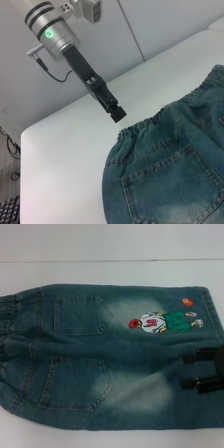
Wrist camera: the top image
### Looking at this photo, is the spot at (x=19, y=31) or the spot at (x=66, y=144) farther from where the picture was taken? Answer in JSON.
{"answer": "spot at (x=19, y=31)"}

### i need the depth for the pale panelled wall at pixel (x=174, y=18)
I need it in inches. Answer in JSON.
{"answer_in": 33.2}

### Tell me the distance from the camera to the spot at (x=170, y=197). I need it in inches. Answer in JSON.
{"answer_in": 15.0}

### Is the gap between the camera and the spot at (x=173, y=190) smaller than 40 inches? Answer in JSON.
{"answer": true}

